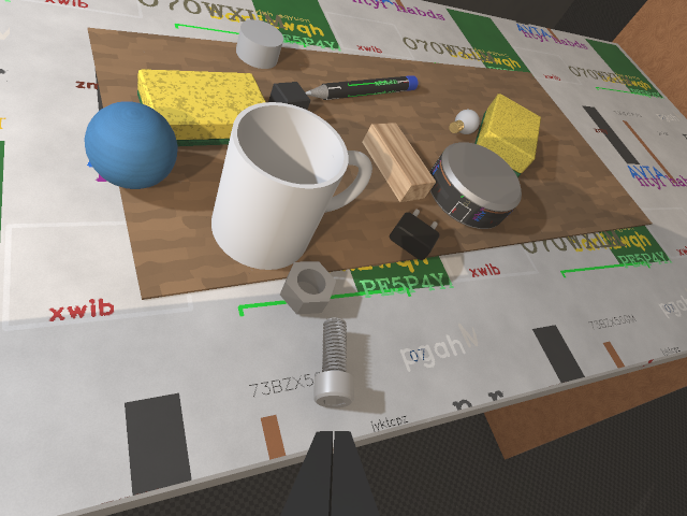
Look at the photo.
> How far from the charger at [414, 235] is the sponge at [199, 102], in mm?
About 201 millimeters
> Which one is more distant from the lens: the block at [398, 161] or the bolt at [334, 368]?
The block
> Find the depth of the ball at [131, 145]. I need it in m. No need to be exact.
About 0.30 meters
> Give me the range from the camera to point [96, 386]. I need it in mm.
About 265 millimeters
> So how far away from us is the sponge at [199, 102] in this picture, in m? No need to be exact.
About 0.38 meters
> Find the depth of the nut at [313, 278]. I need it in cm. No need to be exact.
About 35 centimeters
